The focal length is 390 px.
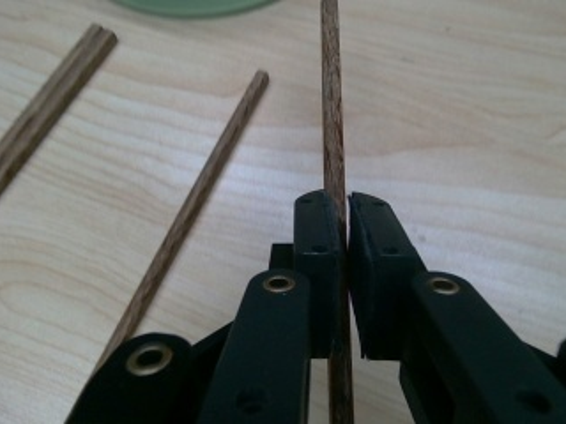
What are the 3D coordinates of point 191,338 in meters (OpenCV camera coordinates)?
(-0.034, 0.047, 0.146)

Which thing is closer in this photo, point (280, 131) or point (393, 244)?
point (393, 244)

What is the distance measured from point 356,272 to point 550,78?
0.589ft

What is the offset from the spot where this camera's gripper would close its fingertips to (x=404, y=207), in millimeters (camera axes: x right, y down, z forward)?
(36, -8, 52)

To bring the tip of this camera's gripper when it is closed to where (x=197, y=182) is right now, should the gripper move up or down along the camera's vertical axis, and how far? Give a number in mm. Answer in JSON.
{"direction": "up", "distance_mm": 19}

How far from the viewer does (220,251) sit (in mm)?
159

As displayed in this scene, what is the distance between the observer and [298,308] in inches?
2.55

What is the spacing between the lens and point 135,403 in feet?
0.171

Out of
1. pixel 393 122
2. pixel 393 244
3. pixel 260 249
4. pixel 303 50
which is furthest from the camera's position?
pixel 303 50

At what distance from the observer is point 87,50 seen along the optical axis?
199 mm

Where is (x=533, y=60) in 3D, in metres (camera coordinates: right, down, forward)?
(0.133, -0.080, 0.194)

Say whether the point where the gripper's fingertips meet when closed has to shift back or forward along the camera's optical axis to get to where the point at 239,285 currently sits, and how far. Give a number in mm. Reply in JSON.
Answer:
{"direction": "forward", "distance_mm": 42}

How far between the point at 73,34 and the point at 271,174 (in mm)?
139

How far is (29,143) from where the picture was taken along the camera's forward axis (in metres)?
0.179

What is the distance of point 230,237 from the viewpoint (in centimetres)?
16.2

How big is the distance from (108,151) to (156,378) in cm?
14.9

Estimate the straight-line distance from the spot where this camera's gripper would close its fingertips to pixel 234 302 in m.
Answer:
0.060

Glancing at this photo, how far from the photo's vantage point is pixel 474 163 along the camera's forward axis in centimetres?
17.1

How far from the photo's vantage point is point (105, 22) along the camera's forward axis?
0.707ft

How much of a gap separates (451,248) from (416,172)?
38mm

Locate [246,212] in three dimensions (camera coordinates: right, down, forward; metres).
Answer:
(-0.015, 0.000, 0.166)

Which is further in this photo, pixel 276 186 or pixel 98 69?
pixel 98 69

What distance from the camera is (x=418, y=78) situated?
192mm

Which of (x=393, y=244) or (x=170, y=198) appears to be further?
(x=170, y=198)

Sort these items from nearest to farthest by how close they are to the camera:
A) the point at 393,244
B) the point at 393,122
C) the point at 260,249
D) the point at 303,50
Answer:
the point at 393,244, the point at 260,249, the point at 393,122, the point at 303,50

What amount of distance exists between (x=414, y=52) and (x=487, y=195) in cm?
8.8

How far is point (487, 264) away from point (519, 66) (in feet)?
0.374
